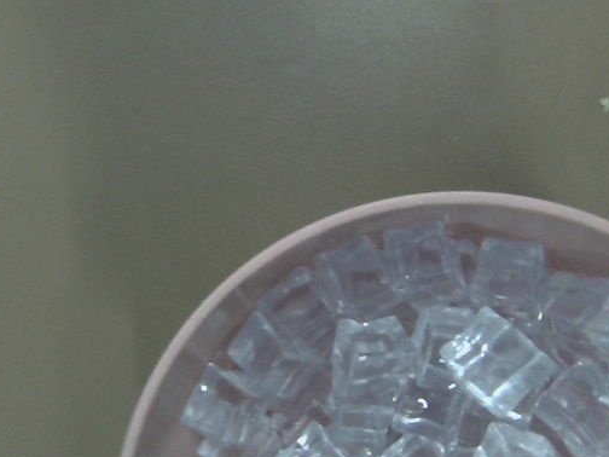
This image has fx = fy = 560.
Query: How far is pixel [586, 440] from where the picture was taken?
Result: I'd estimate 18.3 centimetres.
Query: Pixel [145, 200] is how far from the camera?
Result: Pixel [145, 200] sits about 26.2 centimetres away.
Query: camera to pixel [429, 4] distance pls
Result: Estimated at 25.7 centimetres.
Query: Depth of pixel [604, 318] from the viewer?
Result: Around 17.5 centimetres.
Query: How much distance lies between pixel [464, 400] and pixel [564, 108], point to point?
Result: Somewhere around 14.0 centimetres.
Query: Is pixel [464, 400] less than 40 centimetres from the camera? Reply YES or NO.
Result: YES
